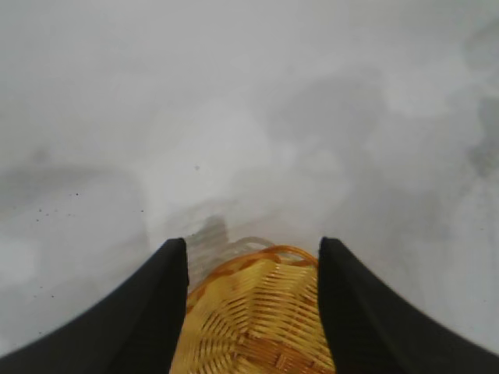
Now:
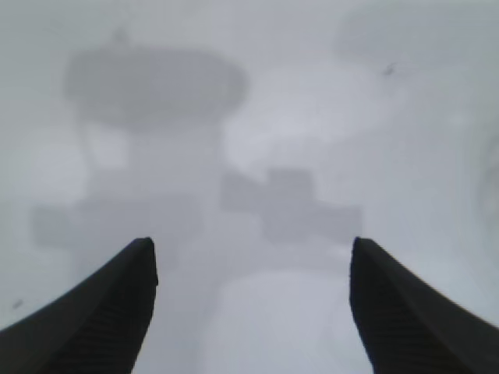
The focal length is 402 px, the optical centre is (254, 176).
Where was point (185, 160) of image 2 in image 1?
out of view
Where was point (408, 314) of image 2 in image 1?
on the gripper
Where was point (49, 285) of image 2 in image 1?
out of view
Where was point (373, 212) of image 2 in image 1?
out of view
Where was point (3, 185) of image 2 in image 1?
out of view
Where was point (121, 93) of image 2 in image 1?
out of view
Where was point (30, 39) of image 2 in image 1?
out of view
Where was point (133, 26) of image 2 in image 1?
out of view
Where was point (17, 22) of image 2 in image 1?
out of view
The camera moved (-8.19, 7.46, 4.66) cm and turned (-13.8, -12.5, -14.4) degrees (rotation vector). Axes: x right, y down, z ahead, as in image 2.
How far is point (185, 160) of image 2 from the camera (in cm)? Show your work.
Match in image 1: out of view, so can't triangulate
Estimated depth ≈ 21.0 cm
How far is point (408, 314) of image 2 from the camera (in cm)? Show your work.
Match in image 1: it moves with the camera, so can't triangulate
Estimated depth ≈ 9.0 cm
